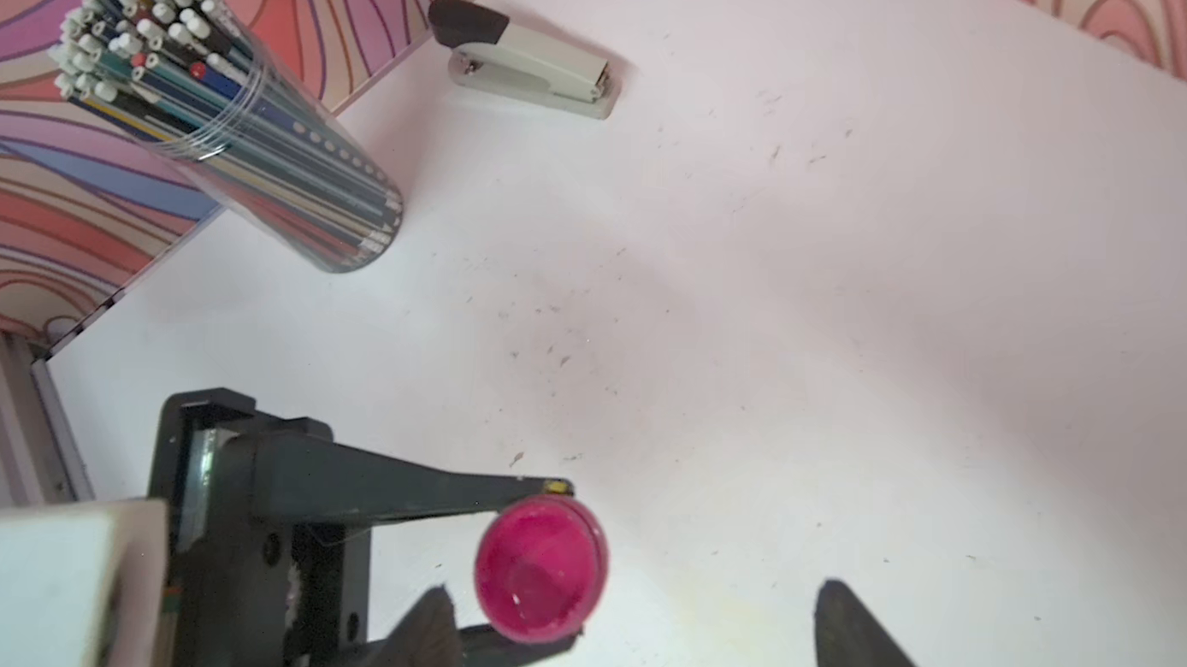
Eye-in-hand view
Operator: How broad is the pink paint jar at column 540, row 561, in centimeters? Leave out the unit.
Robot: 3.1
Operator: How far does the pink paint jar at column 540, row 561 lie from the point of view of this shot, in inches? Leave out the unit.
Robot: 5.3
